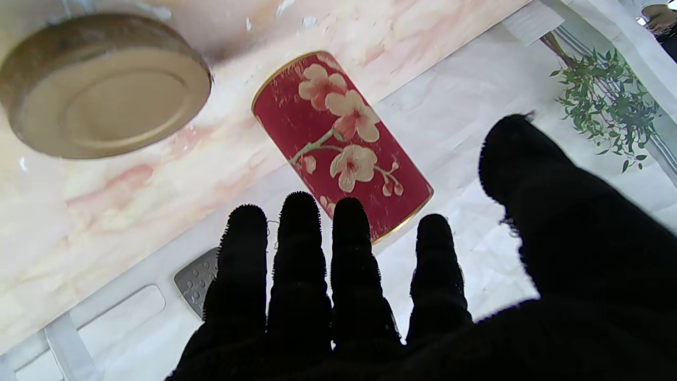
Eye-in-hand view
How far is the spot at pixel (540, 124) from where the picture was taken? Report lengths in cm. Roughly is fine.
66 cm.
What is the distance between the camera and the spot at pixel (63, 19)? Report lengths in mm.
113 mm.
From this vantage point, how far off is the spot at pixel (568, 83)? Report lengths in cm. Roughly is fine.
70 cm.
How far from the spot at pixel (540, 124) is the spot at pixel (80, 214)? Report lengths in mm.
808 mm.
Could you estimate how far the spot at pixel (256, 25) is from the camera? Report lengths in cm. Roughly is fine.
19 cm.
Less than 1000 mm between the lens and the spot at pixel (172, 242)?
Yes.
